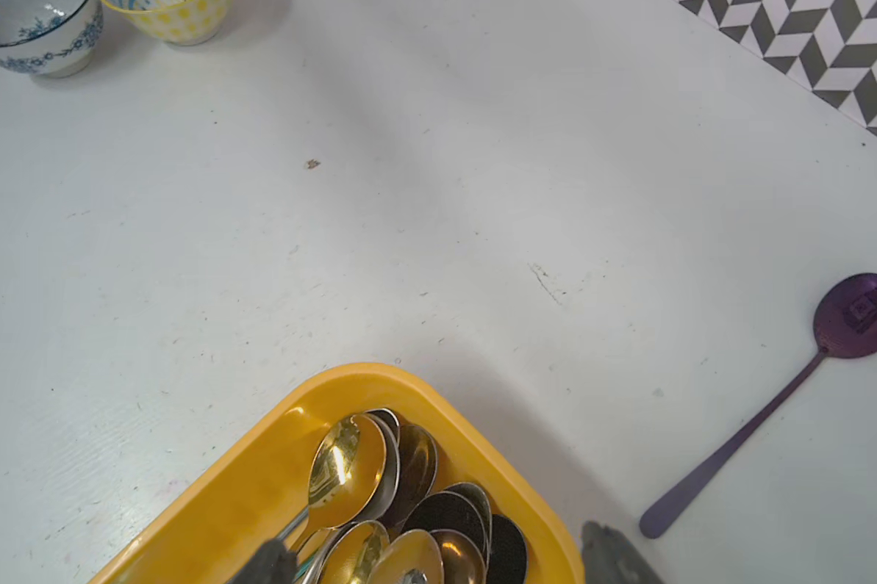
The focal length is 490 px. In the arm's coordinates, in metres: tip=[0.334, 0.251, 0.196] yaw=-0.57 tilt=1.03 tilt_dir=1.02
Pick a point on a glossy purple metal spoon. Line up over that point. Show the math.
Glossy purple metal spoon: pixel (865, 309)
Going straight down, the gripper lands at: (416, 583)
Gap right in the picture: about 0.283 m
Gap up in the picture: about 0.142 m
Picture right, in the arm's axes = (cos(yaw), sin(yaw)) = (cos(-0.57), sin(-0.57)) = (0.842, -0.540)
Picture up, in the arm's axes = (-sin(yaw), cos(yaw)) = (0.540, 0.842)
Move = gap right * picture right + gap up * picture up = 0.283 * (0.842, -0.540) + 0.142 * (0.540, 0.842) = (0.315, -0.033) m
New position = tip + move = (0.334, 0.251) + (0.315, -0.033) = (0.649, 0.218) m
Length of the move = sqrt(0.315^2 + (-0.033)^2) = 0.317 m
Lined up already (within 0.02 m)? 0.317 >= 0.02, so no
